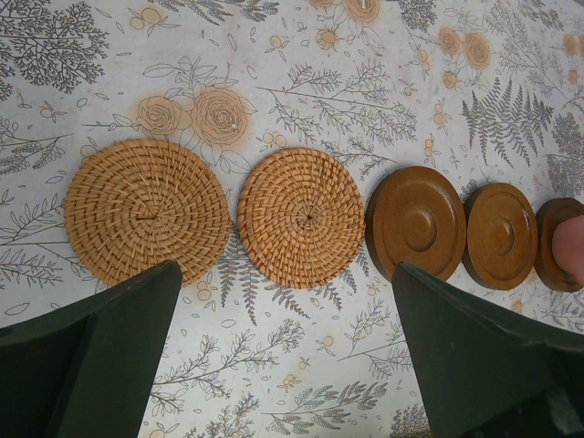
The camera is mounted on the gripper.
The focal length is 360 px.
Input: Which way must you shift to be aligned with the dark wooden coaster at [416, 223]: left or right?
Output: Right, I think.
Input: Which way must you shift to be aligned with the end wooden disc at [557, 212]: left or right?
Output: Right, I think.
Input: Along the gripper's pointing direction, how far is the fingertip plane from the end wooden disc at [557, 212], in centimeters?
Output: About 18.2 centimeters.
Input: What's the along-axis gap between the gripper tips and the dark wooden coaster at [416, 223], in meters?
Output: About 0.120 meters, forward only.
